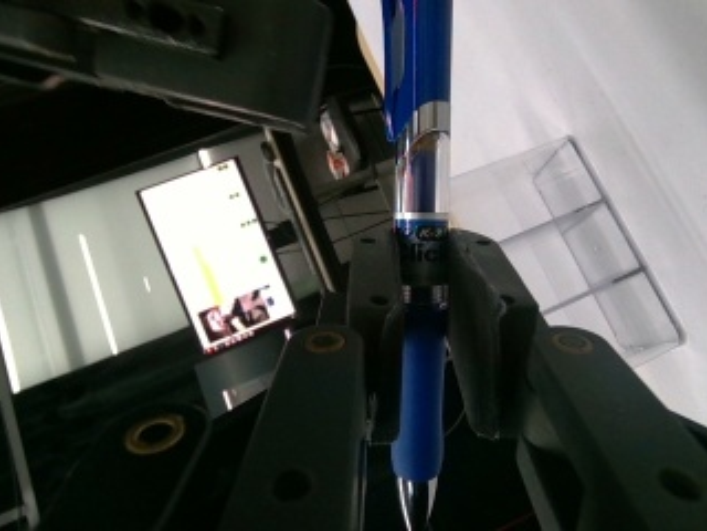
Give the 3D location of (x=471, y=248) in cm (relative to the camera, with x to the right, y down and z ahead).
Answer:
(2.3, -0.3, 9.2)

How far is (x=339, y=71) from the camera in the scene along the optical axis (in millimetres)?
1482

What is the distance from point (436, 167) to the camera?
0.334 feet

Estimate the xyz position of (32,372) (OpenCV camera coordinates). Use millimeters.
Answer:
(-1394, 468, 2194)

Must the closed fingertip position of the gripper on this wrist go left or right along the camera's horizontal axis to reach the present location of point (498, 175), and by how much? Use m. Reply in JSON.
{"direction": "right", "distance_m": 0.059}

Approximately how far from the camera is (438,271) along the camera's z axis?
9.8cm

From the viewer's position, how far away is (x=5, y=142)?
1.917 m

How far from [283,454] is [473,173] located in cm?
22.5

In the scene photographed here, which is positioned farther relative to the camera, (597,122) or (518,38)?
(518,38)

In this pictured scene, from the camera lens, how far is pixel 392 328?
0.076 metres

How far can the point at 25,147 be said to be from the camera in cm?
192.1

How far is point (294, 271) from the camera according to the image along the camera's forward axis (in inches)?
64.45

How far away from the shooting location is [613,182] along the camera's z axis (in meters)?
0.240

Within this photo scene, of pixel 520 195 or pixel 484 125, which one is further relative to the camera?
pixel 484 125

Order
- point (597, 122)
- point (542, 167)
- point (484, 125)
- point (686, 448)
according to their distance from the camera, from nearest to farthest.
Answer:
point (686, 448) < point (597, 122) < point (542, 167) < point (484, 125)

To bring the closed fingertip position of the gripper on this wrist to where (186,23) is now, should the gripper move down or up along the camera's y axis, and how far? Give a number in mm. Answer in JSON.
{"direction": "up", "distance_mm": 54}

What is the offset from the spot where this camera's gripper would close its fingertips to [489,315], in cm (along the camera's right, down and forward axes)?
(0.3, 0.0, -3.7)

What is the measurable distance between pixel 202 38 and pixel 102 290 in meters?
2.457

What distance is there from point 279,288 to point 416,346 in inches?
58.38

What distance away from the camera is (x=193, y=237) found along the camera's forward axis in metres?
1.601

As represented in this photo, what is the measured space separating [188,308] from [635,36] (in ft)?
4.987

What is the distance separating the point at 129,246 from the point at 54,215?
1.287 ft

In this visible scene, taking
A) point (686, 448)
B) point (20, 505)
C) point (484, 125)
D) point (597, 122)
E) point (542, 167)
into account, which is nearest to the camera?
point (686, 448)

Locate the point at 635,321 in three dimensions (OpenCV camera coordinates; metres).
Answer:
(0.162, 0.033, 0.263)

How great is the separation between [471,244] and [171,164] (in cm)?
232.6

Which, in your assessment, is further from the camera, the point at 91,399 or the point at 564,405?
the point at 91,399

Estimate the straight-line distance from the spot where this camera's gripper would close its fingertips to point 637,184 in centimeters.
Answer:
17.1
